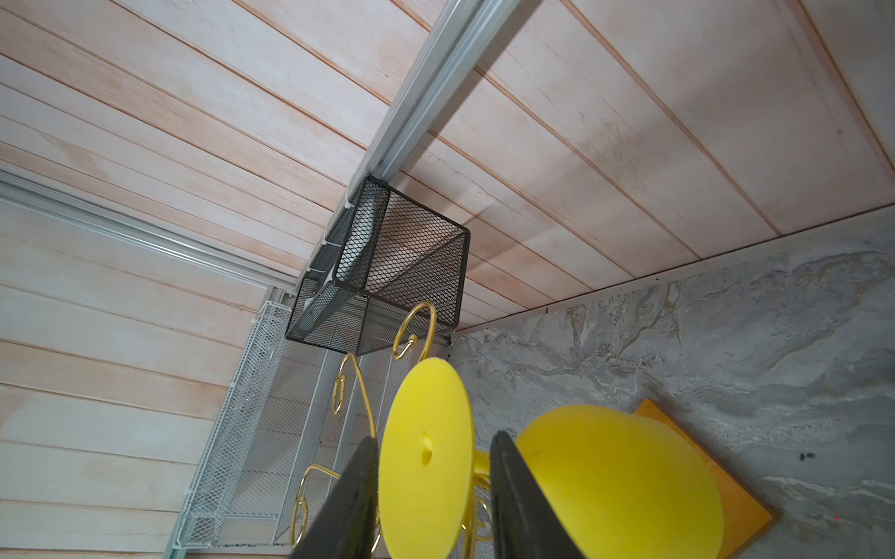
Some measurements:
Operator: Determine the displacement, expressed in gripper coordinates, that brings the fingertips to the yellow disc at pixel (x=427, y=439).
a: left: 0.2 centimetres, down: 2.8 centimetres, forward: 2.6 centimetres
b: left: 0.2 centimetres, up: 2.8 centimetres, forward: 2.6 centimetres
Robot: a: left: 0.2 centimetres, down: 2.8 centimetres, forward: 2.6 centimetres
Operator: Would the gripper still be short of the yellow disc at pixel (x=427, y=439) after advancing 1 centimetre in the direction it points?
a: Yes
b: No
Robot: a: Yes
